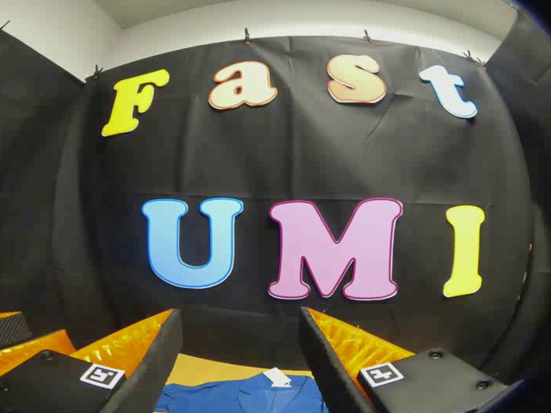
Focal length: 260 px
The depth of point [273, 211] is 68 centimetres.
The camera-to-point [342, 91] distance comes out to 71 centimetres.
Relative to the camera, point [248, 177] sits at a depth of 71 centimetres.
